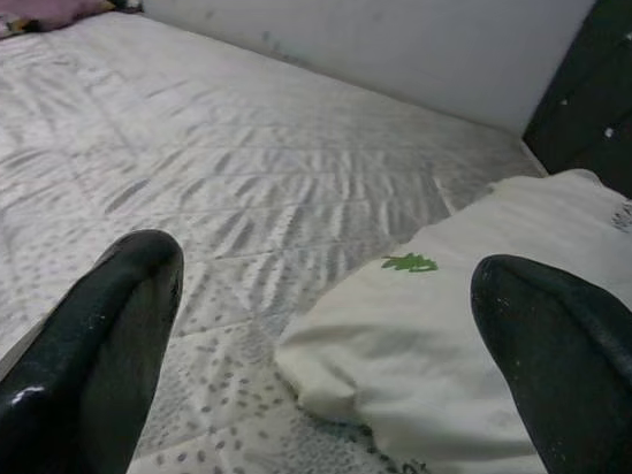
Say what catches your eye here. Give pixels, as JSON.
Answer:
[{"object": "pillow", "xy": [469, 326]}, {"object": "pale wall", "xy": [389, 27]}]

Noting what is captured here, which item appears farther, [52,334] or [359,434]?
[359,434]

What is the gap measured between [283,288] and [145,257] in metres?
0.448

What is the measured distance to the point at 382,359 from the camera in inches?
14.55

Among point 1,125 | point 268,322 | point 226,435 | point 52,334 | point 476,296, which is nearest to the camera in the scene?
point 52,334

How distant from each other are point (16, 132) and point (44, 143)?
0.148ft

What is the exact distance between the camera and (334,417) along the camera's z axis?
15.00 inches

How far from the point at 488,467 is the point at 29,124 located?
72.0 cm

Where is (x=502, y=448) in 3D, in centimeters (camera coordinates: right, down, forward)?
(12.3, 13.9, 31.2)

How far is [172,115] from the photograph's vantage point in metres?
0.838

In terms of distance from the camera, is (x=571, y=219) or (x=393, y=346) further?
(x=571, y=219)

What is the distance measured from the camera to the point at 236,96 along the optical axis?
40.15 inches

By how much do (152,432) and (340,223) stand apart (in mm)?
413

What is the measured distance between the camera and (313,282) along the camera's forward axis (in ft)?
1.816

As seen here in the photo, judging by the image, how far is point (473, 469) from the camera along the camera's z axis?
323 millimetres

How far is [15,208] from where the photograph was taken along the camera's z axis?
507 millimetres

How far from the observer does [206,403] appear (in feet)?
1.236

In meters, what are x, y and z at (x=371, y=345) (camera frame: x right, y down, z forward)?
(0.044, 0.087, 0.375)
